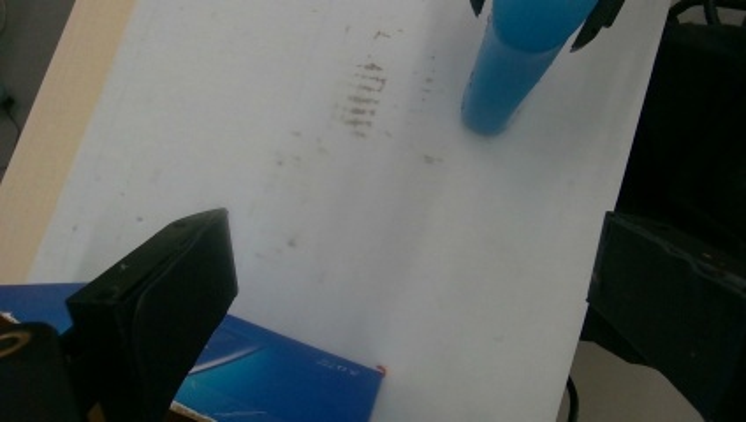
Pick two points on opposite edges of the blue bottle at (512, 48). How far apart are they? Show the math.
Physical span ≈ 4.2 cm
Endpoints: (486, 29), (543, 71)
Span in pixels = √((543 - 486)² + (71 - 29)²) = 71 px
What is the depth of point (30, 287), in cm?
24.3
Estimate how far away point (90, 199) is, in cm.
37.5
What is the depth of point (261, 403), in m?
0.212
